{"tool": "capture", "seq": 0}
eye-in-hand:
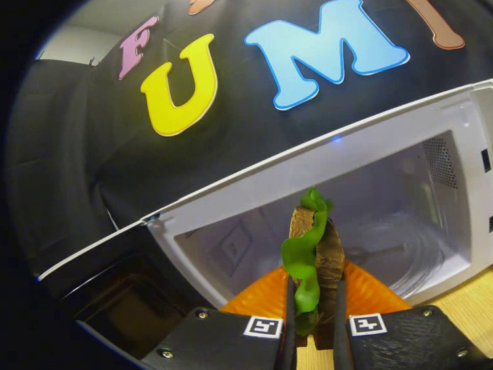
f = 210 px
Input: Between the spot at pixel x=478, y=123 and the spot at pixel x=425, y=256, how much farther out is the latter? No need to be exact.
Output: 4 inches
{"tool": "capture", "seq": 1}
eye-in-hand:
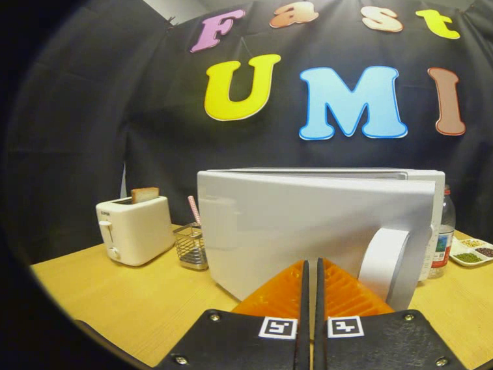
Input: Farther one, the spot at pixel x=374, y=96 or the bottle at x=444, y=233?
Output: the spot at pixel x=374, y=96
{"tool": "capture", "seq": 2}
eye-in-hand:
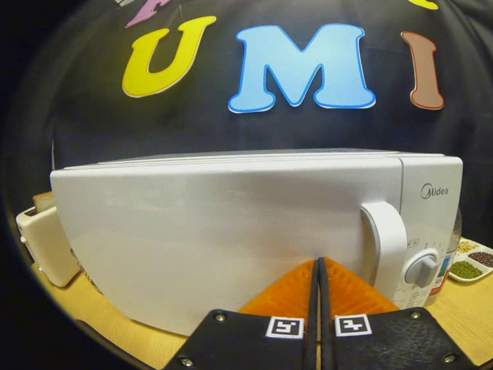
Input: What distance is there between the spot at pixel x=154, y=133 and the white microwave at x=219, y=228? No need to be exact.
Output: 19 inches
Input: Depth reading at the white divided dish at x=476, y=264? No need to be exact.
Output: 7 inches
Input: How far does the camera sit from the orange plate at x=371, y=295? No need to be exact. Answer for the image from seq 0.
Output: 3 inches
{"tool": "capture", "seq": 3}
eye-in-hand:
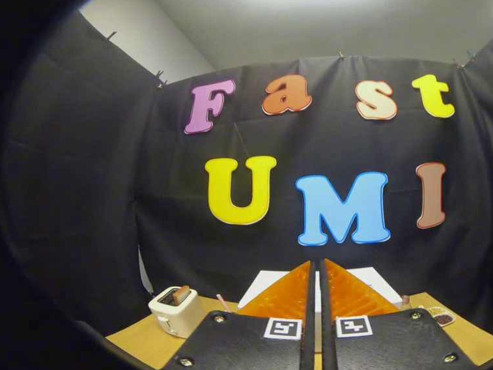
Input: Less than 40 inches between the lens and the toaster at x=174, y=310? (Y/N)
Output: Y
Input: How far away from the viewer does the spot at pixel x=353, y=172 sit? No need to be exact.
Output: 27 inches
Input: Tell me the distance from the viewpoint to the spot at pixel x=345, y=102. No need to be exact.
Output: 29 inches
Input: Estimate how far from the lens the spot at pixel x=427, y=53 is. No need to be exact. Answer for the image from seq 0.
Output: 11 inches
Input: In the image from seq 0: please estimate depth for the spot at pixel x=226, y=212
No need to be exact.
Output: 7 inches
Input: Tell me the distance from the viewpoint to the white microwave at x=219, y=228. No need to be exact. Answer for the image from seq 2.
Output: 5 inches
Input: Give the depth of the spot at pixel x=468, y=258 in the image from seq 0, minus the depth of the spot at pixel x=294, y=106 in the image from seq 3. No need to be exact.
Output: -28 inches
